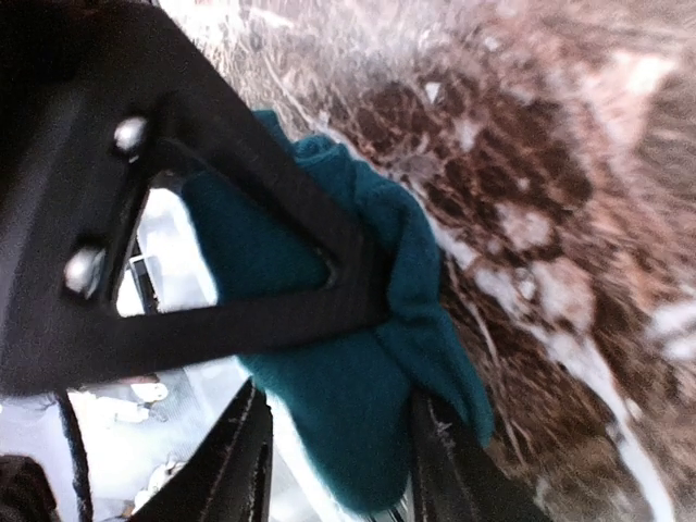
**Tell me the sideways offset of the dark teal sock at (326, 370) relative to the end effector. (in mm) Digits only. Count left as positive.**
+3

